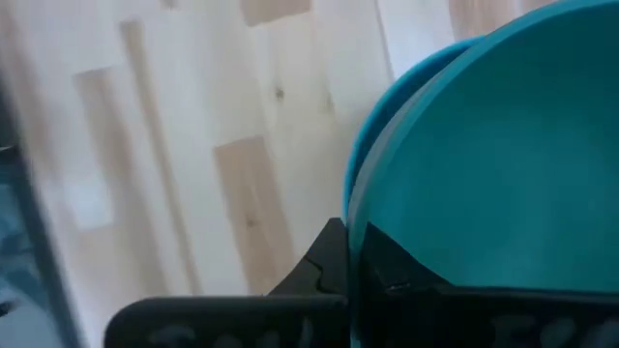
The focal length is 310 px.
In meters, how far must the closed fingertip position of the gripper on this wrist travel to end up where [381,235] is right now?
0.02

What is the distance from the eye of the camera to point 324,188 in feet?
0.72

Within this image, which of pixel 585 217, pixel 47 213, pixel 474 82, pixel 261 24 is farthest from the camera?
pixel 47 213

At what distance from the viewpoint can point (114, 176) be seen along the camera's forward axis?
230 mm

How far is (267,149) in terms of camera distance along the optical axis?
220mm

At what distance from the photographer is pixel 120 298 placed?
9.43 inches

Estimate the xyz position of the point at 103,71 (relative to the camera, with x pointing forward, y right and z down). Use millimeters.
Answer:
(222, -147, -75)

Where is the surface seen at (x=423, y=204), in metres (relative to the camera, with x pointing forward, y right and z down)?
(0.117, 0.042, 0.011)

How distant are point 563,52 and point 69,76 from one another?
11.26 inches

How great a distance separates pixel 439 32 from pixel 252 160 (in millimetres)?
151

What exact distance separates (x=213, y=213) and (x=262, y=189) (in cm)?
4.0

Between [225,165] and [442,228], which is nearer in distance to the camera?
[442,228]

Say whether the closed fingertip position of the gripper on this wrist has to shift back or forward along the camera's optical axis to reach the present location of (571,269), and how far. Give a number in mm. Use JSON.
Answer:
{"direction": "forward", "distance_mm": 20}

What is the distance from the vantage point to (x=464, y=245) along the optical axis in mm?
126

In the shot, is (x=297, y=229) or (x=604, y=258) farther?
(x=297, y=229)

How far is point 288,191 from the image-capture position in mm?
222

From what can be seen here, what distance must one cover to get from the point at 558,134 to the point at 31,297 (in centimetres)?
35.6

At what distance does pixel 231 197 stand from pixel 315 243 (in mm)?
152

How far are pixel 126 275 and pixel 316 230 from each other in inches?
5.91

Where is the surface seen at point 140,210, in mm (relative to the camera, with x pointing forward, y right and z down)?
(231, -125, 25)

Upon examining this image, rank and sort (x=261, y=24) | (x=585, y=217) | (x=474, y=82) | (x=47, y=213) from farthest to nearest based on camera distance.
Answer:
(x=47, y=213)
(x=261, y=24)
(x=585, y=217)
(x=474, y=82)

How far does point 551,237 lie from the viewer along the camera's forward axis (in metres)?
0.13

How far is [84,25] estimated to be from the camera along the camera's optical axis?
219mm

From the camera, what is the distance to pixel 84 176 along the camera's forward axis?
0.758 feet

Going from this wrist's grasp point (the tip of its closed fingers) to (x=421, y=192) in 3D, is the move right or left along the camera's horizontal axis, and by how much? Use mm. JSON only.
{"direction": "right", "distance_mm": 30}

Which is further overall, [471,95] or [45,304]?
[45,304]

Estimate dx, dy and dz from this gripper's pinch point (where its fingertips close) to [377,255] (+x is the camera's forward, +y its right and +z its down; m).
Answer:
(-0.034, 0.005, 0.000)
